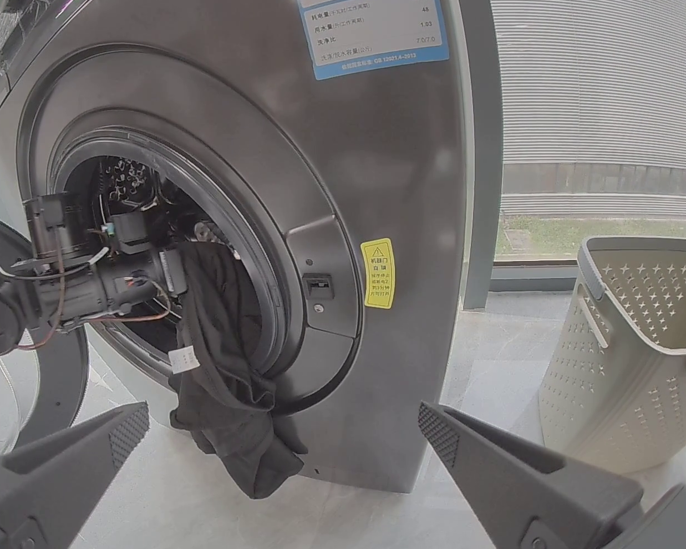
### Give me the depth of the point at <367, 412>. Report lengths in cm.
29.4 cm.

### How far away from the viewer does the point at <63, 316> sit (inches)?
6.9 in.

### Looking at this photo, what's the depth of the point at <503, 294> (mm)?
847 mm.

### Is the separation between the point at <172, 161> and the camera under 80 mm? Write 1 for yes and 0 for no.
0

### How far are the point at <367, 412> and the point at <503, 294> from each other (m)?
0.722 m.

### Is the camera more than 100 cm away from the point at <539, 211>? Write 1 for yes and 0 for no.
0

